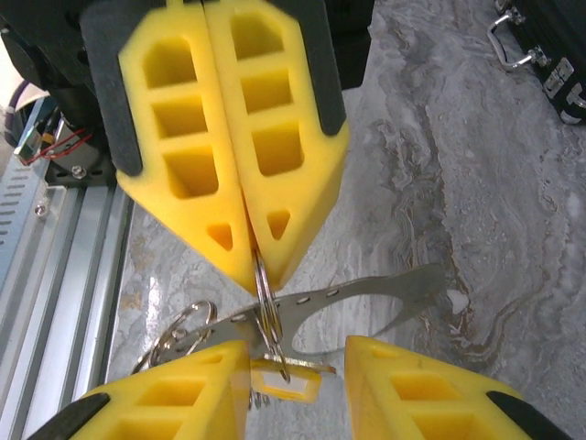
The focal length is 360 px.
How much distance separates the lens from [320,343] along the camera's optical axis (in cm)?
28.8

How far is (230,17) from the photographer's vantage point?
0.076 metres

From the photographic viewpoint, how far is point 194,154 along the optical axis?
3.03 inches

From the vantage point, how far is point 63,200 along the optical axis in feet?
1.168

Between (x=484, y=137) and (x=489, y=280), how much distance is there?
186mm

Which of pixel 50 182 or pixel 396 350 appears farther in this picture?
pixel 50 182

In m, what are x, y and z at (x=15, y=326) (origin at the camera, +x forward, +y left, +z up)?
(0.290, 0.228, -0.087)

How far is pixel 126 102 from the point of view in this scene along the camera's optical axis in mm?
76

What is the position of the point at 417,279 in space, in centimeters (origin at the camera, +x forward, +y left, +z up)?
(31.4, -10.8, -5.2)

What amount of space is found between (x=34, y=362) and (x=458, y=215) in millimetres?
393

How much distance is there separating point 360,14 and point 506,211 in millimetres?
318

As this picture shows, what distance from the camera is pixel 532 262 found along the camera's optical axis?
0.330 metres

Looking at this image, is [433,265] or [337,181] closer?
[337,181]

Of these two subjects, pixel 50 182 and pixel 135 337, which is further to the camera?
pixel 50 182

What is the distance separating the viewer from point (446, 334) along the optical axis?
0.294 metres

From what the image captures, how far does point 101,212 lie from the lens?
0.350m
